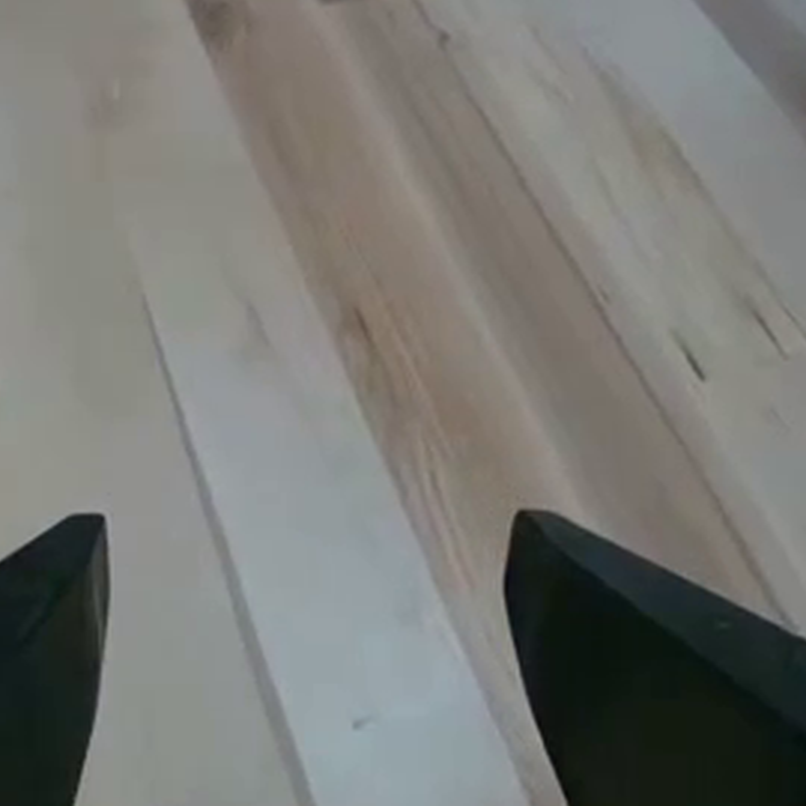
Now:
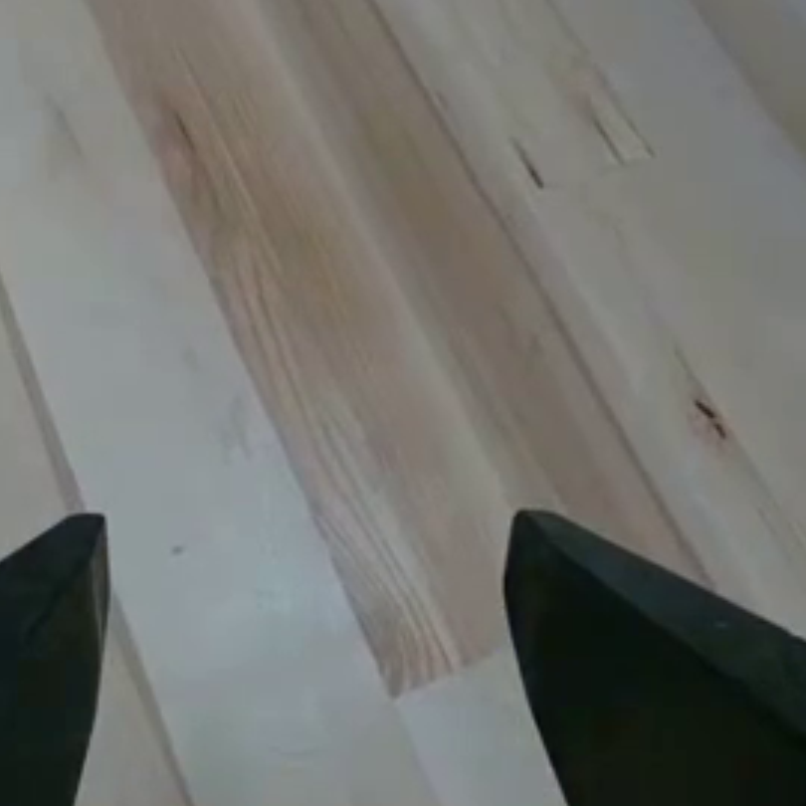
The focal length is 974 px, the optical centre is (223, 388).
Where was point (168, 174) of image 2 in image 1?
[348, 364]
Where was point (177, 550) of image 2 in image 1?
[358, 726]
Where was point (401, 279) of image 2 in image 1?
[568, 467]
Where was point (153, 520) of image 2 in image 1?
[337, 693]
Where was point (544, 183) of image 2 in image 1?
[705, 375]
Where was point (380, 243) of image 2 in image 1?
[547, 432]
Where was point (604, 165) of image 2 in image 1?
[765, 357]
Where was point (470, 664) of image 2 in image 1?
out of view
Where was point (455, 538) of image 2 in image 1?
hidden
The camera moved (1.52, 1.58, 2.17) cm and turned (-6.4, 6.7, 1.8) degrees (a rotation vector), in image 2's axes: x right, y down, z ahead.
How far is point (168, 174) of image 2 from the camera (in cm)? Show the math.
Match in image 1: (348, 364)
Lens distortion: small
Without the rotation = (348, 364) rotated by (6.4, -6.7, -1.8) degrees = (231, 253)
Shift in y = 253 - 174 = 79 px
Pixels from centre = 253 - 388 = -135 px
Depth = (focal length · move down - pixels from centre · move ahead) / shift = (974 · 1.58 - (-135) · 2.17) / 79 = (1538.92 - (-292.95)) / 79 = 1831.87 / 79 = 23.2 cm
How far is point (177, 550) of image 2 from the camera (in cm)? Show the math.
Match in image 1: (358, 726)
Lens distortion: small
Without the rotation = (358, 726) rotated by (6.4, -6.7, -1.8) degrees = (249, 603)
Shift in x = 249 - 177 = 72 px
Pixels from centre = 249 - 223 = 26 px
Depth = (focal length · move right - pixels from centre · move ahead) / shift = (974 · 1.52 - 26 · 2.17) / 72 = (1480.48 - 56.42) / 72 = 1424.06 / 72 = 19.8 cm
